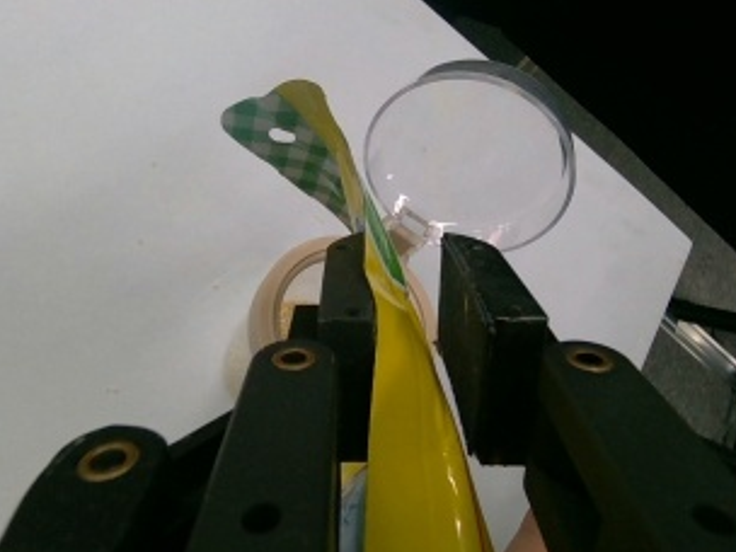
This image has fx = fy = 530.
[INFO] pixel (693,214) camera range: 138 cm
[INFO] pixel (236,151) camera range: 33 cm
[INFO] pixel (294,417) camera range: 6 cm
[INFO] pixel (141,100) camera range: 32 cm
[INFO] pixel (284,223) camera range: 33 cm
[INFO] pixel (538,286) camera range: 38 cm
